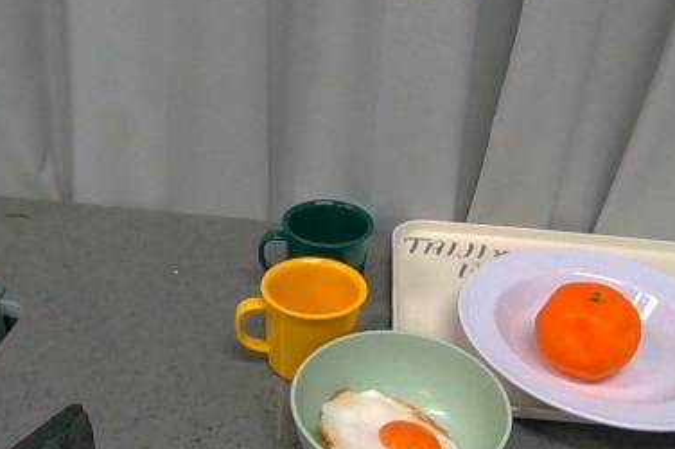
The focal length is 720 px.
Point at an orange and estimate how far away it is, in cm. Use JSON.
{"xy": [586, 325], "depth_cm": 52.0}
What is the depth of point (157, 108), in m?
0.693
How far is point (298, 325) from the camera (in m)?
0.503
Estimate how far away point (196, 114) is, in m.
0.692
